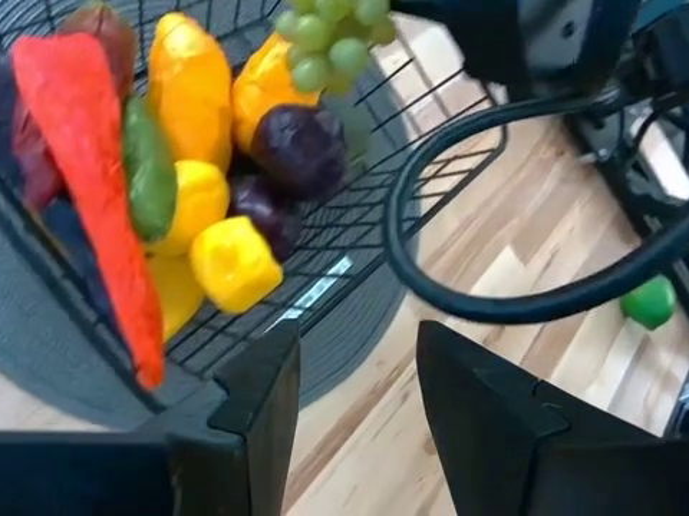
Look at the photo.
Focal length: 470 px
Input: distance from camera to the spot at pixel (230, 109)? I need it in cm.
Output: 30.9 cm.
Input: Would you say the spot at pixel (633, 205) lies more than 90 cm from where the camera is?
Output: No.
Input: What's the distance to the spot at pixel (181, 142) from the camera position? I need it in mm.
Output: 277 mm.
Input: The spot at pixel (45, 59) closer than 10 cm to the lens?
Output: No.
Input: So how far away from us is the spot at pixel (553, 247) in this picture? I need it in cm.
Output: 52.2 cm.
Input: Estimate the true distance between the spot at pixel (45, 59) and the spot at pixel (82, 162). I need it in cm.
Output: 4.1 cm.
